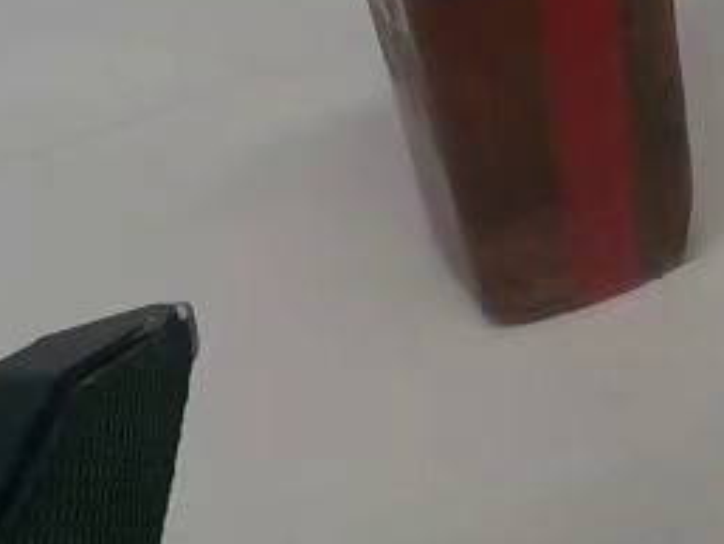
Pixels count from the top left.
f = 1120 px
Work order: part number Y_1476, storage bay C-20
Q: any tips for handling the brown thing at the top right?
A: Close on its sides slowly and use a light grip, since it's not clear how firm it is.
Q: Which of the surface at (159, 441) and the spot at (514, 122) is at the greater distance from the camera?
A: the spot at (514, 122)
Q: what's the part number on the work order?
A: The part number is Y_1476.
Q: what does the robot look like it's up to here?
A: It looks like the gripper is near an object on a pale surface, maybe about to grab it or having just let it go.
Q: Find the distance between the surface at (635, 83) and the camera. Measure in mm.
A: ~180 mm
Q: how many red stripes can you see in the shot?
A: There is one red stripe.
